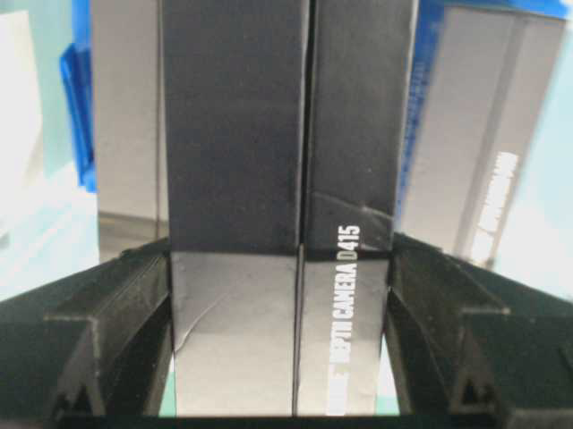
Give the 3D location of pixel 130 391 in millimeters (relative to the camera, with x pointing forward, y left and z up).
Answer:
(119, 31, -35)

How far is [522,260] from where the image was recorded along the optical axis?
0.399 m

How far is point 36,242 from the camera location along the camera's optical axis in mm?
332

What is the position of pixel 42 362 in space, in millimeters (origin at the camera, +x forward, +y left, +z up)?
(81, 33, -20)

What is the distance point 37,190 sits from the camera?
0.328m

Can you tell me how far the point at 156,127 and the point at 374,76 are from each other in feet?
0.580

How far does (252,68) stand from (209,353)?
73 mm

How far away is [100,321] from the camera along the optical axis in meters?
0.097

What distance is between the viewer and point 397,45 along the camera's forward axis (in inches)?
4.45

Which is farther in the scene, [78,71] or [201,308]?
[78,71]

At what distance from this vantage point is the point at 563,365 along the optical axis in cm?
7.9

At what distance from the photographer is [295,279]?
0.135 meters

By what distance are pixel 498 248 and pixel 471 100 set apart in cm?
7.7

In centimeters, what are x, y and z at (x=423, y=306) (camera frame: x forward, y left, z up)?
(11.1, -2.7, -1.6)

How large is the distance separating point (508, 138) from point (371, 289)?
0.160 meters

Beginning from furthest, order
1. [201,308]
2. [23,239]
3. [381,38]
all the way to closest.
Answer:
[23,239], [201,308], [381,38]

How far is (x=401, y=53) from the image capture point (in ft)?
0.374

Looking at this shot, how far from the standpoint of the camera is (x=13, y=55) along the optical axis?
0.287 metres

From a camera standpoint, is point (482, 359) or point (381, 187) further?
point (381, 187)

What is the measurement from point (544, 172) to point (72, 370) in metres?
0.351

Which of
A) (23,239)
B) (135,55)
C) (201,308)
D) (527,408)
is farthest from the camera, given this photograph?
(23,239)

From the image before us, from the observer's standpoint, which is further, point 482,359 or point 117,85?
point 117,85
